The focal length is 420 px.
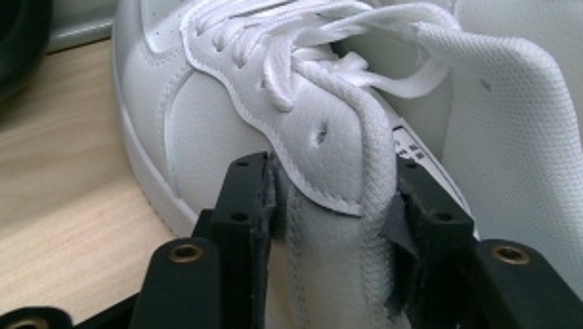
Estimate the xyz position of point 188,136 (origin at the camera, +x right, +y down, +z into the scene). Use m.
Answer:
(-0.034, -0.009, 0.138)

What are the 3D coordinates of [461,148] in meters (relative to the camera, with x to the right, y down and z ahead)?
(0.053, -0.005, 0.130)

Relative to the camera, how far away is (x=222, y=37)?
5.32 inches

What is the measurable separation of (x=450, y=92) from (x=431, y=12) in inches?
1.10

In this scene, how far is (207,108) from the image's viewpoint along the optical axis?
13.3cm

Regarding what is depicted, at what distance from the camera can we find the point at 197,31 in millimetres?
148

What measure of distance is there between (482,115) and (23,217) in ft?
0.58

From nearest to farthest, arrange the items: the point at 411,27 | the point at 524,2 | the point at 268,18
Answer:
the point at 411,27 < the point at 268,18 < the point at 524,2

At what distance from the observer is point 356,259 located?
0.08 metres

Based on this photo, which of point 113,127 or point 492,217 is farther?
point 113,127

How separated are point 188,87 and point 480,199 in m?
0.10

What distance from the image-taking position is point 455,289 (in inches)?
2.90

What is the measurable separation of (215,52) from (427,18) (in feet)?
0.22

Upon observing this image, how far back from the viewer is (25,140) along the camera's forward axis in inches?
7.50

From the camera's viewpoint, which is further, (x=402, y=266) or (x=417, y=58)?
(x=417, y=58)

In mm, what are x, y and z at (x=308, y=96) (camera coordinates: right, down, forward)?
(4, -15, 90)

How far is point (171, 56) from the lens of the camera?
15.1 centimetres

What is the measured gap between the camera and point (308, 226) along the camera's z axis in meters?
0.08

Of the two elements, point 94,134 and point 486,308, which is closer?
point 486,308

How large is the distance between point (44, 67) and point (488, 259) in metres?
0.23

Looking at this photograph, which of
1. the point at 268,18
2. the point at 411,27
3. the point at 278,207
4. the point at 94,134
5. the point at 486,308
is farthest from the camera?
the point at 94,134

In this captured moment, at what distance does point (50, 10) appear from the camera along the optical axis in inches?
7.94

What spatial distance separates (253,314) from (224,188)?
0.081 feet
